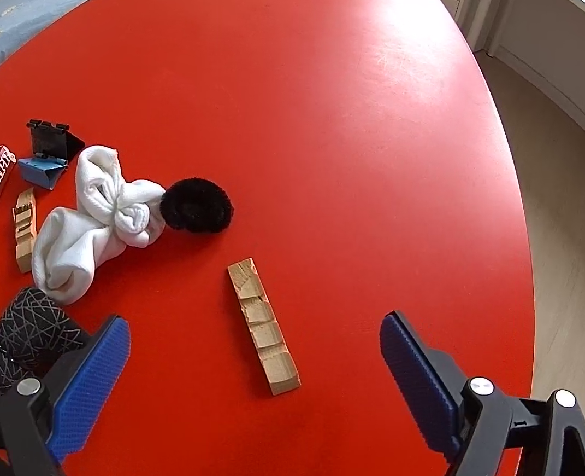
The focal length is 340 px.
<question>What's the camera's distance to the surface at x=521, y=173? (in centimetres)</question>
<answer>91.9</answer>
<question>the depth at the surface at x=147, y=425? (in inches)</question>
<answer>4.3</answer>
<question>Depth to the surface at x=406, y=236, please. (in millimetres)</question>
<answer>166</answer>
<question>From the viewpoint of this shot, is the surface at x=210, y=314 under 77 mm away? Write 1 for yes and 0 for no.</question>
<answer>0</answer>
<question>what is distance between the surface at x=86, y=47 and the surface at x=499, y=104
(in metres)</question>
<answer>1.416</answer>
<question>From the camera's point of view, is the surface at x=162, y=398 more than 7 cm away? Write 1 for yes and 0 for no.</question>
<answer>1</answer>
